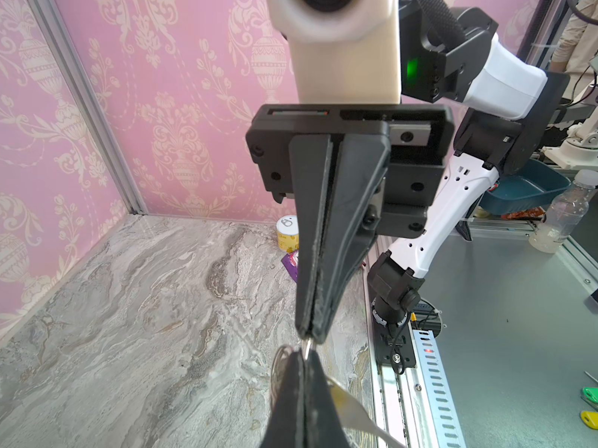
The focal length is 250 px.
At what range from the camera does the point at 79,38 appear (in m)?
0.581

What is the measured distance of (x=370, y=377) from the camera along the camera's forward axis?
0.445m

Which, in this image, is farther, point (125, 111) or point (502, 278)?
point (125, 111)

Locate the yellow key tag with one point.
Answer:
[340, 399]

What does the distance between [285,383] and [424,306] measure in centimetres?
55.0

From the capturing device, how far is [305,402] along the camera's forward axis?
7.0cm

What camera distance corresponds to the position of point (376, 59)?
4.24 inches

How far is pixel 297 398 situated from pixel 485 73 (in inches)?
12.14

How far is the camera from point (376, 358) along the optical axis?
46.2 cm

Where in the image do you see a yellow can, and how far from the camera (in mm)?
[286,232], 634 mm

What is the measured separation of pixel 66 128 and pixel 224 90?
39.6 cm

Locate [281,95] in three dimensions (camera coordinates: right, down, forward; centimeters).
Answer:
(-4.2, -29.0, 60.2)

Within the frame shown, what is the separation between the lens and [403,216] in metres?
0.141

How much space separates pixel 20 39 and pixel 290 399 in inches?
32.15

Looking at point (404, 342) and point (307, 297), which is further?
point (404, 342)

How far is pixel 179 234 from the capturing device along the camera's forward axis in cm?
73.0

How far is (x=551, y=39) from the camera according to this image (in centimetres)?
45.0

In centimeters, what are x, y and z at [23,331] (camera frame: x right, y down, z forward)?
(-55.3, 20.3, 52.3)

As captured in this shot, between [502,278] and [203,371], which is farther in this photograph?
[502,278]
